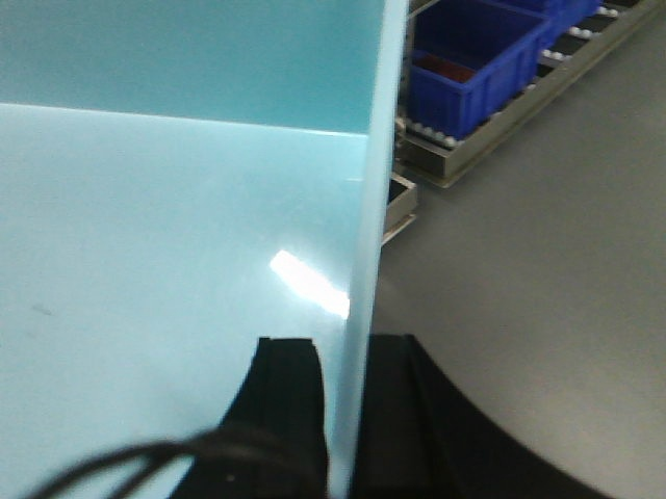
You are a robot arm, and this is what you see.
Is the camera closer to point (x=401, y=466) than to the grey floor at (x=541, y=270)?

yes

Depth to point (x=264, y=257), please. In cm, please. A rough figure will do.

It's roughly 23 centimetres from the lens.

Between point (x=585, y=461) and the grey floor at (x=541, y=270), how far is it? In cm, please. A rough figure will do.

They're about 39 centimetres apart.

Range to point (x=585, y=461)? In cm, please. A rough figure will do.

Around 103 centimetres.

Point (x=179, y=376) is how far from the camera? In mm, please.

It's about 211 millimetres away.

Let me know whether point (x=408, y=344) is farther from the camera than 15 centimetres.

no

